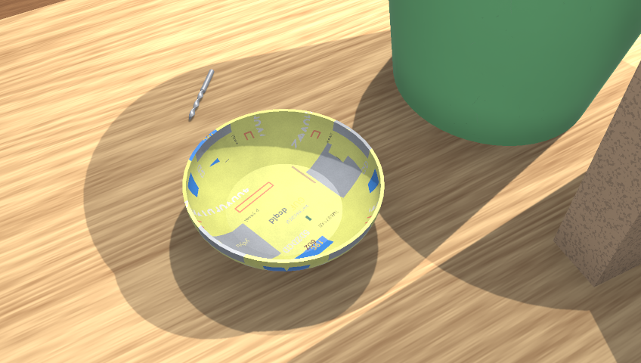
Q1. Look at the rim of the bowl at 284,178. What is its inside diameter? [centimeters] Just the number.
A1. 12.7

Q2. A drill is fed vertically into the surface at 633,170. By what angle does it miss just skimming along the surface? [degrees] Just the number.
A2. 0

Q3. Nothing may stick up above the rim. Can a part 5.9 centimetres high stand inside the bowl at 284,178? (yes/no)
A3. no

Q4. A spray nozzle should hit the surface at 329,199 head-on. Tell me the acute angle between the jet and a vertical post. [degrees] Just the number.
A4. 0

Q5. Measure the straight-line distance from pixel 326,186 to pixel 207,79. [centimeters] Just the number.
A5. 14.8

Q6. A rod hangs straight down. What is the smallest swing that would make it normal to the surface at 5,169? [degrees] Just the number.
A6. 0

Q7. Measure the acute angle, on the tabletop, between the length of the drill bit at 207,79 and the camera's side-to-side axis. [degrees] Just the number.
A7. 79

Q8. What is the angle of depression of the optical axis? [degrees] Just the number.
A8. 50

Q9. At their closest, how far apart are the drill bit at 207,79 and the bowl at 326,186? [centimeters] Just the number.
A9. 5.7

